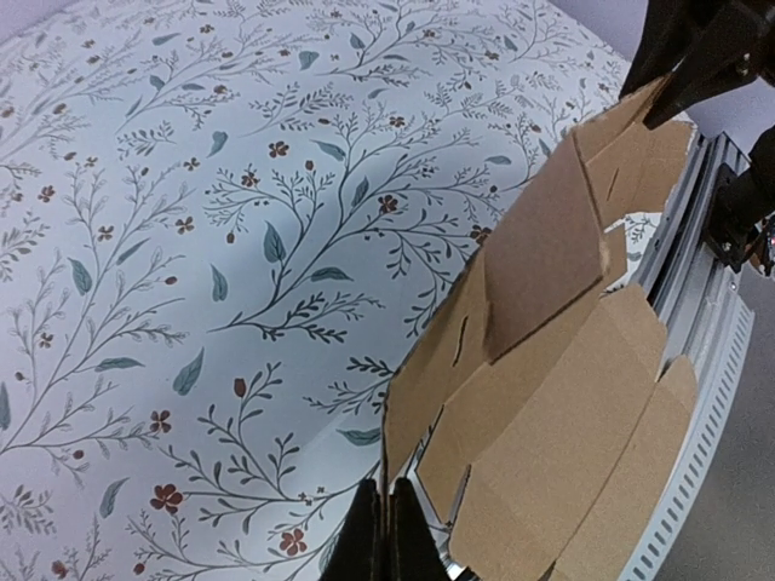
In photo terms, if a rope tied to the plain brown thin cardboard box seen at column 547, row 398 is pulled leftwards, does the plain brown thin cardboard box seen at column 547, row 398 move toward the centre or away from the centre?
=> Toward the centre
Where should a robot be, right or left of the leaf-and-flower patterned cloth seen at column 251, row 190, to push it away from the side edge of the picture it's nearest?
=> Left
